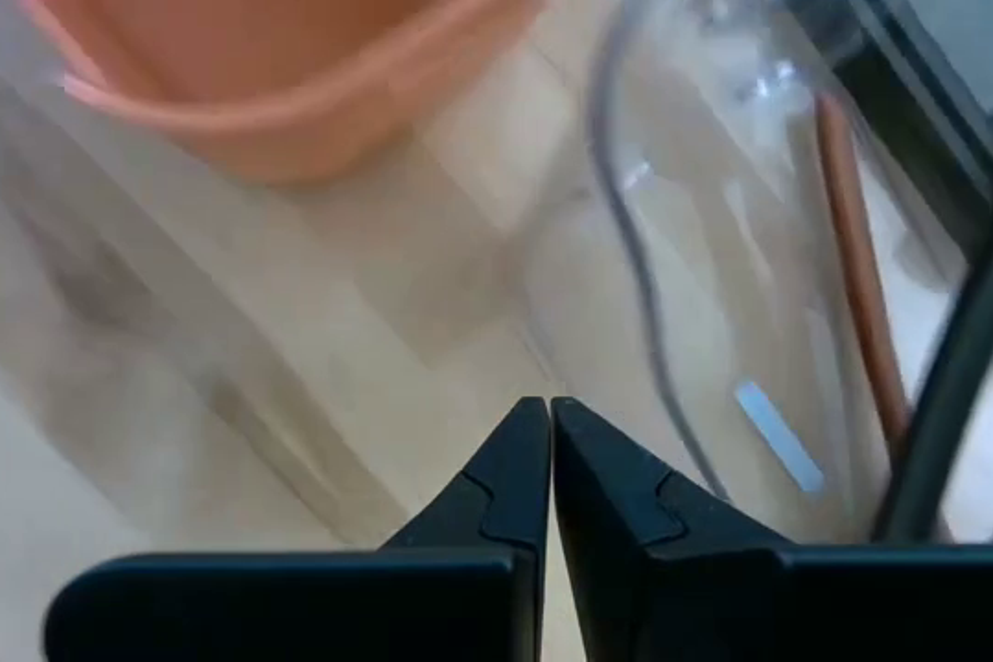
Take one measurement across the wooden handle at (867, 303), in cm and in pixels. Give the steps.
True span ≈ 13.1 cm
Edges: (825, 94), (898, 453)
Span in the image = √((898 − 825)² + (453 − 94)²) = 366 px
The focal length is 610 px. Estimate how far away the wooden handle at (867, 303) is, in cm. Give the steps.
Depth = focal length × true span / span in the image = 610 × 13.1 / 366 = 21.8 cm
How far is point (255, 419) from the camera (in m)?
0.169
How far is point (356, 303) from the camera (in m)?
0.177
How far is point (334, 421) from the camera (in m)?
0.173
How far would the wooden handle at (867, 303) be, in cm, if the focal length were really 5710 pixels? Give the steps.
Depth = focal length × true span / span in the image = 5710 × 13.1 / 366 = 204.4 cm
